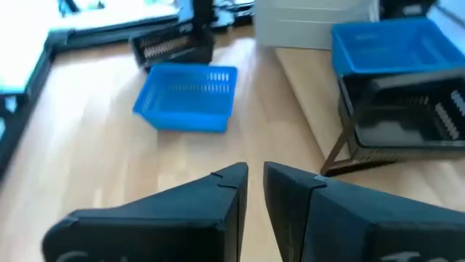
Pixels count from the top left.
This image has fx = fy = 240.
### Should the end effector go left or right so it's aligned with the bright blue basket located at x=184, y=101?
The answer is left.

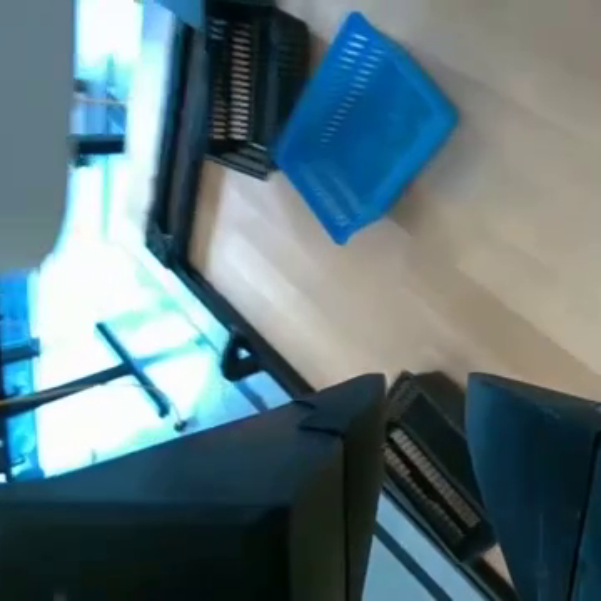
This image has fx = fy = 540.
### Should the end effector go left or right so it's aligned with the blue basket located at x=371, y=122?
The answer is left.

